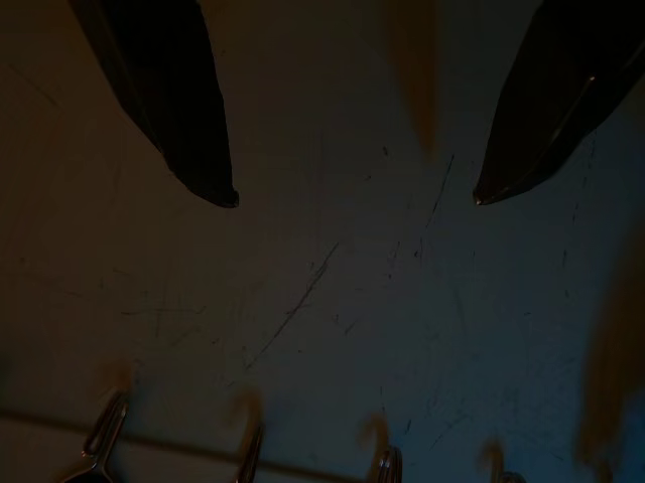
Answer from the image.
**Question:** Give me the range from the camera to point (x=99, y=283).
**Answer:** About 13.5 cm.

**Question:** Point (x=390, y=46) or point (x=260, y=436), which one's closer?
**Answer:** Point (x=390, y=46).

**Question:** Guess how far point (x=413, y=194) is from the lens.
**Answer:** About 12.9 cm.

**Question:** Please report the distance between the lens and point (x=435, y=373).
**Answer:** About 14.5 cm.

